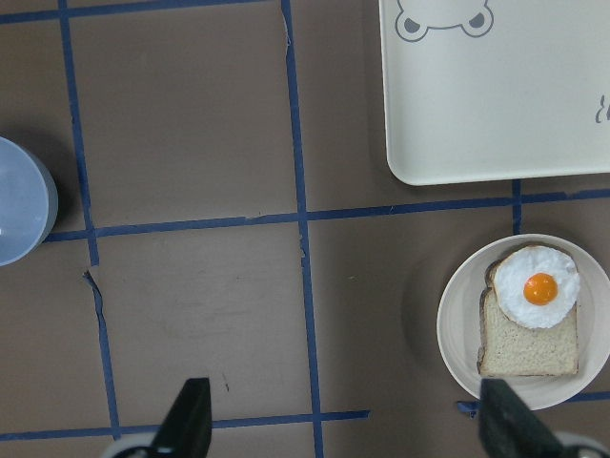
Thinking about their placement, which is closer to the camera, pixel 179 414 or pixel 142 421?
pixel 179 414

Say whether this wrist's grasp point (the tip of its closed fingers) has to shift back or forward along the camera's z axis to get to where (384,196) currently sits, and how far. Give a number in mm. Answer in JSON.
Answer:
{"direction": "forward", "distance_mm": 339}

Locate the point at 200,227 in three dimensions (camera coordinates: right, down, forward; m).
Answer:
(-0.125, -0.001, 0.506)

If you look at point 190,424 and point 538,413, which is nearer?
point 190,424

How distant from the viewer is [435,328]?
0.515 metres

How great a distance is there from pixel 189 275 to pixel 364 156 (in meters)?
0.243

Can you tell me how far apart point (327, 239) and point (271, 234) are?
0.213 ft

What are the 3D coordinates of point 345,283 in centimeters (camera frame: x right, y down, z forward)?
(4.2, 6.4, 51.1)

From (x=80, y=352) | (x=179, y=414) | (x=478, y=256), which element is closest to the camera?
(x=179, y=414)

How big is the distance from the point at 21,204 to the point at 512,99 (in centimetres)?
56.1

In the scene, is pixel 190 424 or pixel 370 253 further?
pixel 370 253

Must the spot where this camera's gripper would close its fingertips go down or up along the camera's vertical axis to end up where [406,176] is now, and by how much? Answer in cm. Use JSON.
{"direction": "up", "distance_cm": 11.7}

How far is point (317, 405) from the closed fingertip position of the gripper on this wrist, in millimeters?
397

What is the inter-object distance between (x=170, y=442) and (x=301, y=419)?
1.492 ft

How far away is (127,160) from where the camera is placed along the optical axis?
498 mm

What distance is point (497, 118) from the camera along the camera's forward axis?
488 mm

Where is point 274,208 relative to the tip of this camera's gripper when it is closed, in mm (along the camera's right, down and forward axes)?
(-51, -81, 342)

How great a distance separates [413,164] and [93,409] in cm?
47.6

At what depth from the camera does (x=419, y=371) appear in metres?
0.521

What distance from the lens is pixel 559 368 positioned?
496 mm

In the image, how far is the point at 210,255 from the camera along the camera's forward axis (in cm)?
50.9

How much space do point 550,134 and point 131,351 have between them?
0.542 m

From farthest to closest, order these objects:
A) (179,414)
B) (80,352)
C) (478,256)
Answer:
(80,352) > (478,256) > (179,414)

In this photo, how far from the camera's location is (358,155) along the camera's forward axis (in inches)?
19.48

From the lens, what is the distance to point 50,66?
1.599 feet

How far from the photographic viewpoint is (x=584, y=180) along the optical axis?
1.626ft

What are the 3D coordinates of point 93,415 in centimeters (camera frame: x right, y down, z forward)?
(-26.0, 22.6, 53.1)
